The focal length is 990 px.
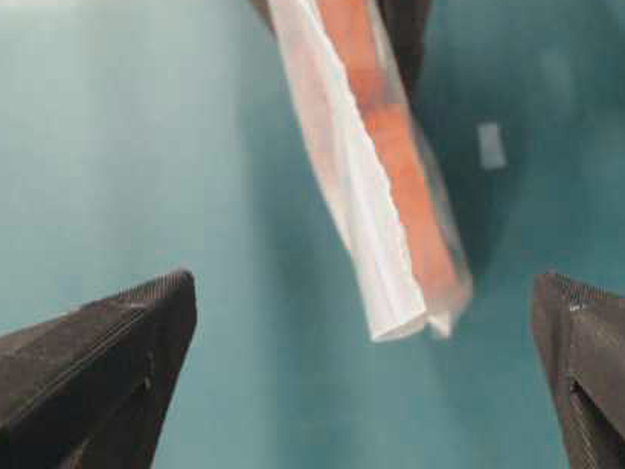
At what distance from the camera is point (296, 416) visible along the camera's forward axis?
382 millimetres

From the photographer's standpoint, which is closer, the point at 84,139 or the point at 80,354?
the point at 80,354

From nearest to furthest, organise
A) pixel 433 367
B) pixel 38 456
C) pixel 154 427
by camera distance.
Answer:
1. pixel 38 456
2. pixel 154 427
3. pixel 433 367

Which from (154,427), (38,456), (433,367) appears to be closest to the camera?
(38,456)

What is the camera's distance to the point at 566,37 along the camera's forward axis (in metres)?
0.403

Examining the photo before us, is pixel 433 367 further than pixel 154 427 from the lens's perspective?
Yes

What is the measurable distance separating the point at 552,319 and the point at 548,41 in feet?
0.945

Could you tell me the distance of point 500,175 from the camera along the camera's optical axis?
1.292 feet

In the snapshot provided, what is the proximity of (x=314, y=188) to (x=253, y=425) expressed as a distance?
9.7 cm

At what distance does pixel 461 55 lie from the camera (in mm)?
406

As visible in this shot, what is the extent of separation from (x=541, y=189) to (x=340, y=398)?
11.5cm

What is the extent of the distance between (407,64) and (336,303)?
103 millimetres

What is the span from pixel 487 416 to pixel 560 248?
0.072 meters

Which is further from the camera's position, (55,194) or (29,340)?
(55,194)

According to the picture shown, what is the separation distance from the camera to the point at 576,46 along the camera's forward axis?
40.1 cm

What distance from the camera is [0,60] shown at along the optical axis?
1.397 ft

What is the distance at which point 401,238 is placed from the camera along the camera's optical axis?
0.642ft

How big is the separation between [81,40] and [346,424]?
194 mm

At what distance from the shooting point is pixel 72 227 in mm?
407

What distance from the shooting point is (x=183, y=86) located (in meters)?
0.415

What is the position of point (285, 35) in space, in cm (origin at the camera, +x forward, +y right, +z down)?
(22.6, -0.6, -4.5)

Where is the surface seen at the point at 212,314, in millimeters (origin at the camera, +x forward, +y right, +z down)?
(394, -39, 32)

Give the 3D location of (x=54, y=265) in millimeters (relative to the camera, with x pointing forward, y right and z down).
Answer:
(405, -104, 13)
